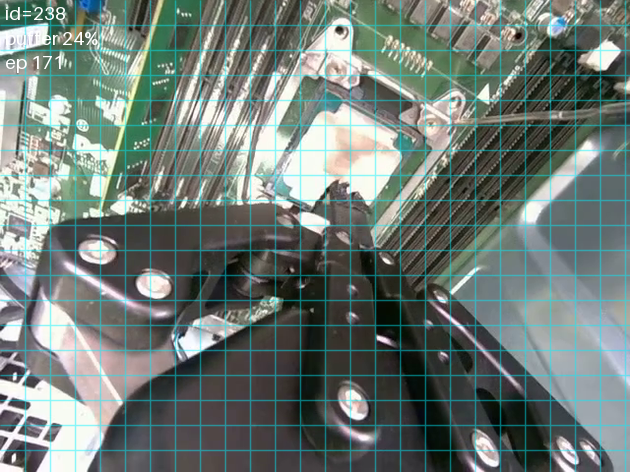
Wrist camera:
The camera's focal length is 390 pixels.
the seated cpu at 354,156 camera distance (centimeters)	17.2
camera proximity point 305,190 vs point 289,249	point 289,249
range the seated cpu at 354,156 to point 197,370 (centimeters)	12.9
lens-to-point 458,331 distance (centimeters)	10.8
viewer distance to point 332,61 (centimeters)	15.2
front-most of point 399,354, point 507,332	point 399,354
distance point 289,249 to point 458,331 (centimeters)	5.2
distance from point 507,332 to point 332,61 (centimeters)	13.9
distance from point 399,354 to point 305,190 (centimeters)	10.7
